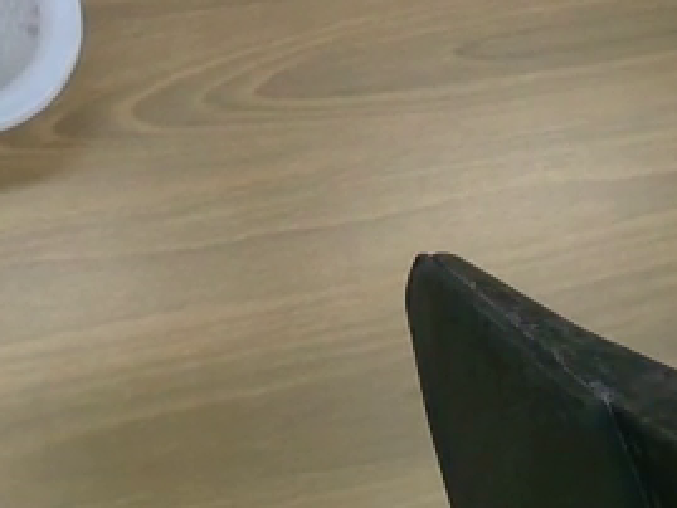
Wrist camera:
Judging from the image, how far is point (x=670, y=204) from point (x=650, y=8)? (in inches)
3.7
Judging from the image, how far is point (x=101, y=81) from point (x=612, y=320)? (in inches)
9.9
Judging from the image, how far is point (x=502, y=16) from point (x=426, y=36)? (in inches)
1.5
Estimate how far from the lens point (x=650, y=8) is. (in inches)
19.1
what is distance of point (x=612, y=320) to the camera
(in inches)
18.4
